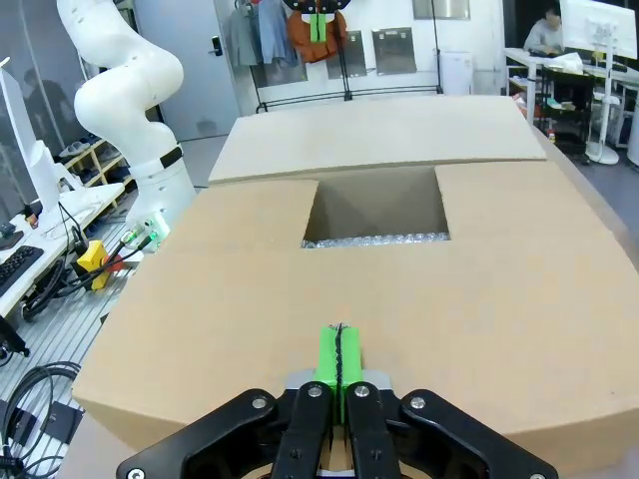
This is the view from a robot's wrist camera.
What distance separates point (198, 309) from the camera?
about 19 centimeters
In three-dimensional space, how far apart are point (50, 55) and point (396, 309)?
about 371 centimeters
Which has the lower depth value, point (520, 61) or point (266, 85)?
point (520, 61)
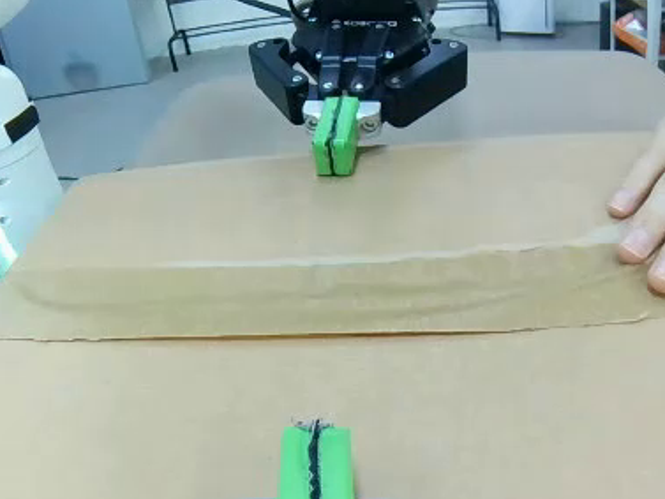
What distance separates point (48, 418) from the camera?
about 18 centimeters
In three-dimensional space, how far apart are point (276, 219) and point (67, 357)?
about 11 centimeters
Which has the lower depth value, point (67, 357) or point (473, 475)?
point (473, 475)
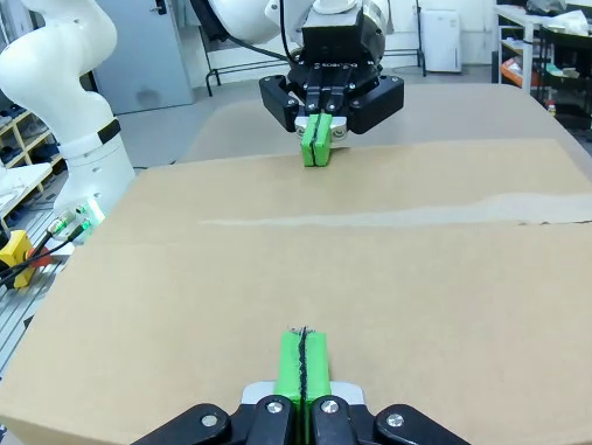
What distance separates point (123, 101) from the camera?
about 382 centimeters
In three-dimensional space, how far apart are point (431, 345) and point (406, 175)?
about 14 centimeters
Which has the lower depth value, point (313, 173) or point (431, 345)?
point (431, 345)
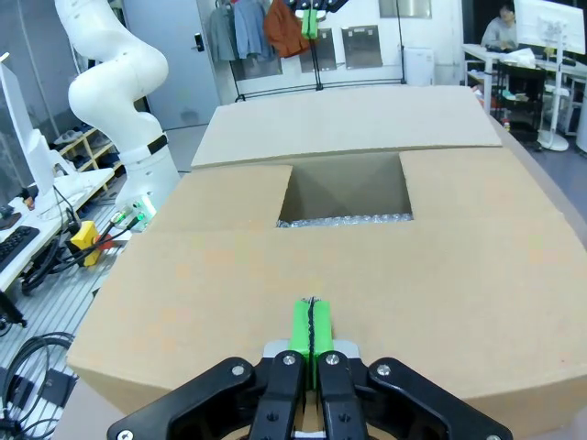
What distance separates point (341, 253) from the camera?
about 19 centimeters
In three-dimensional space, how far apart are point (575, 309) and point (189, 365)?
about 20 centimeters
Which has the lower depth value, point (22, 295) or point (189, 365)?
point (189, 365)
